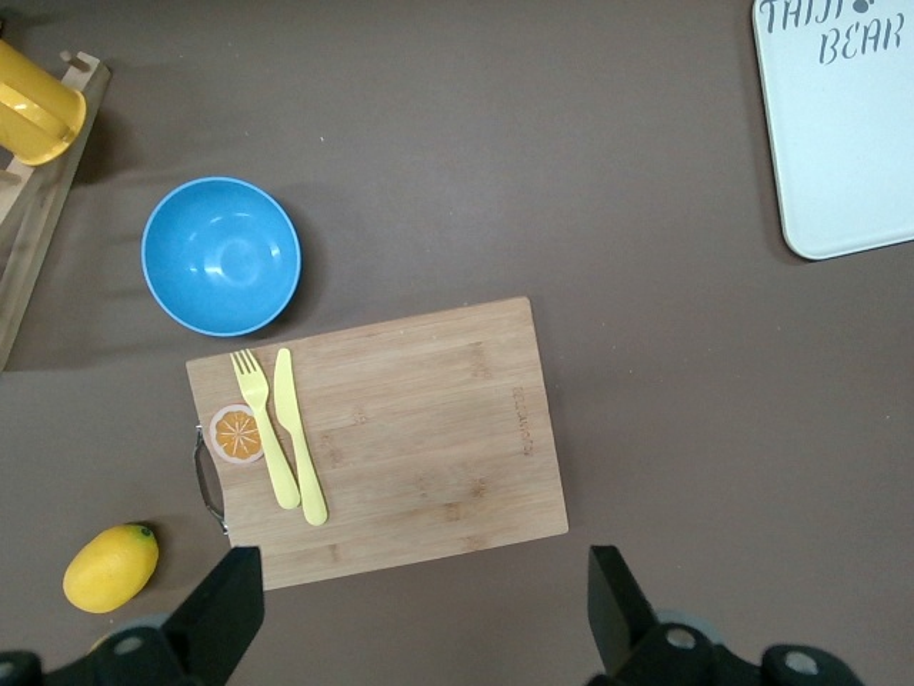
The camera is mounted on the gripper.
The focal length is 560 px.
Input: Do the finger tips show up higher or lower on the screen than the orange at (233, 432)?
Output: The finger tips are lower in the picture.
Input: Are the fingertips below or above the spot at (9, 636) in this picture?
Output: In the picture, the fingertips are above the spot at (9, 636).
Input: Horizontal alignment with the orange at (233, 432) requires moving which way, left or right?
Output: Hmm, left.
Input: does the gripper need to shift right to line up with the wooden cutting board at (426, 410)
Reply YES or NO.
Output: NO
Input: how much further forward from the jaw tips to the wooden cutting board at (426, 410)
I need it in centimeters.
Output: Still 36.5 cm.
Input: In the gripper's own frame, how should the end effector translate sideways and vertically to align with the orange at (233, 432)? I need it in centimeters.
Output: Move 20.6 cm to the left and 4.8 cm down.
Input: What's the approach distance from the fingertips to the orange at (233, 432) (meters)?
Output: The orange at (233, 432): 0.355 m.
